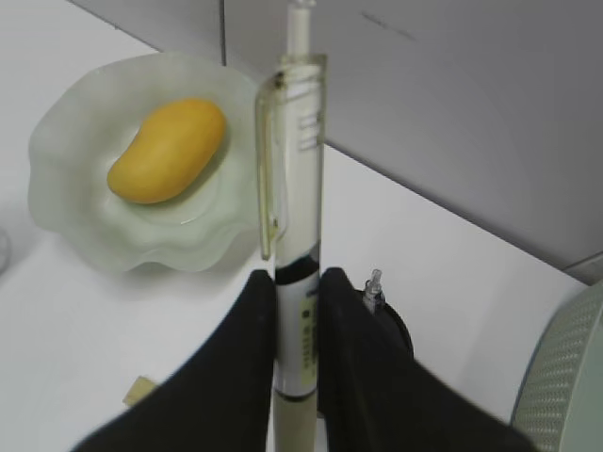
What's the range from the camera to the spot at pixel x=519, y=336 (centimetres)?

41 centimetres

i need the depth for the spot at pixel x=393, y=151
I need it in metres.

0.44 metres

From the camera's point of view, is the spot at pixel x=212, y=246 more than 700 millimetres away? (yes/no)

no

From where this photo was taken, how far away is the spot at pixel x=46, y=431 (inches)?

14 inches

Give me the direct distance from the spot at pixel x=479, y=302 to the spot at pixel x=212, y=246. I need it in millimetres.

244 millimetres

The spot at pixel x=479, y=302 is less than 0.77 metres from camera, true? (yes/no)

yes

